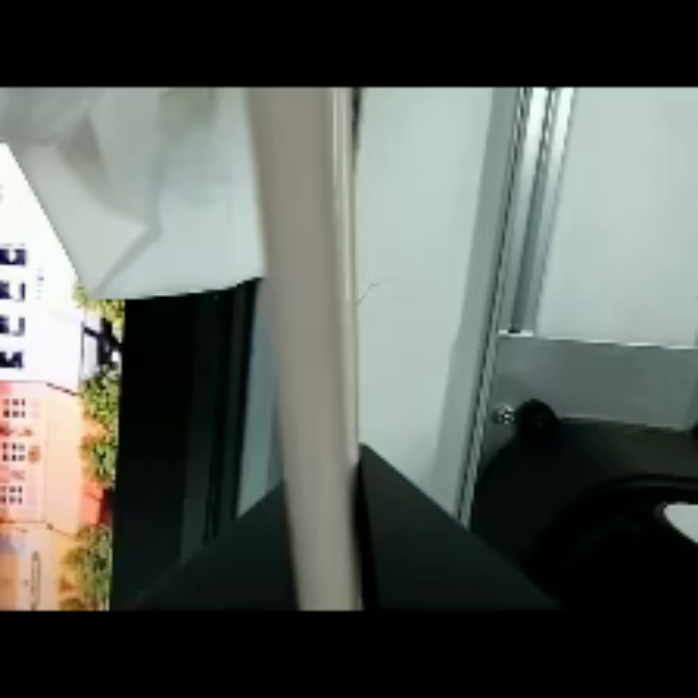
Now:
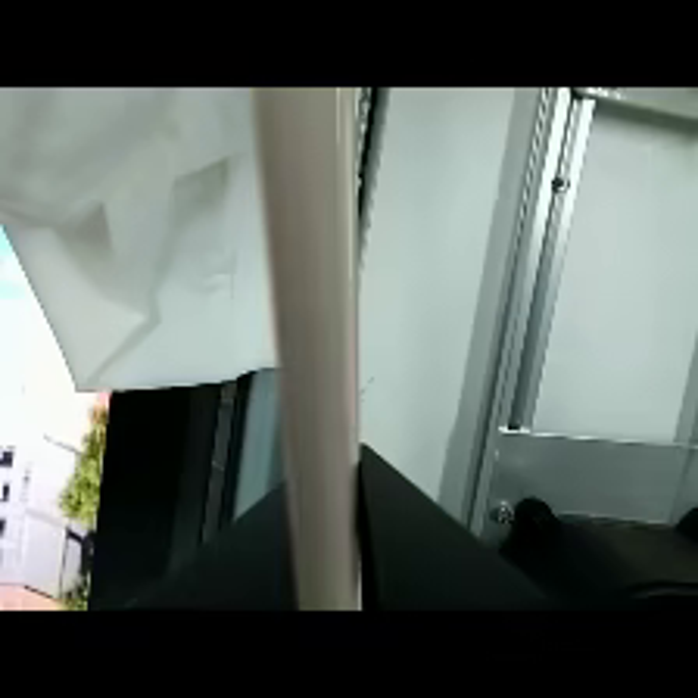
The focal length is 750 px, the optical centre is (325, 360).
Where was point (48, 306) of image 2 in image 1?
[55, 220]
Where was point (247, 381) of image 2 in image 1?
[249, 289]
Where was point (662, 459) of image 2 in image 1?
[676, 362]
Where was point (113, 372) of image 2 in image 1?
[118, 280]
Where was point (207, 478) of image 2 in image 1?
[215, 382]
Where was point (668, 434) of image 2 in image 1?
[684, 337]
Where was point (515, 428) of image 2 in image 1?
[516, 331]
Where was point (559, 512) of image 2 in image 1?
[562, 415]
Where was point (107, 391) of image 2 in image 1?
[114, 298]
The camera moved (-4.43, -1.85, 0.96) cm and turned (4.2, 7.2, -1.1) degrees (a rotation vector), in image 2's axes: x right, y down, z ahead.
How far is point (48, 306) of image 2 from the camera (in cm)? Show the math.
Same point in image 1: (55, 220)
Lens distortion: small
Corrected for the turn = (55, 220) rotated by (-4.2, -7.2, 1.1) degrees = (-51, 264)
Disparity in x = -51 - 48 = -99 px
Pixels from centre = -51 - 325 = -376 px
Depth = (focal length * move right - pixels from centre * move ahead) / disparity = (750 * (-4.43) - (-376) * 0.96) / (-99) = (-3322.5 - (-360.96)) / (-99) = -2961.54 / (-99) = 29.9 cm
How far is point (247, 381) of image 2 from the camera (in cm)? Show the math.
Same point in image 1: (249, 289)
Lens distortion: small
Corrected for the turn = (249, 289) rotated by (-4.2, -7.2, 1.1) degrees = (153, 341)
Disparity in x = 153 - 247 = -94 px
Pixels from centre = 153 - 325 = -172 px
Depth = (focal length * move right - pixels from centre * move ahead) / disparity = (750 * (-4.43) - (-172) * 0.96) / (-94) = (-3322.5 - (-165.12)) / (-94) = -3157.38 / (-94) = 33.6 cm
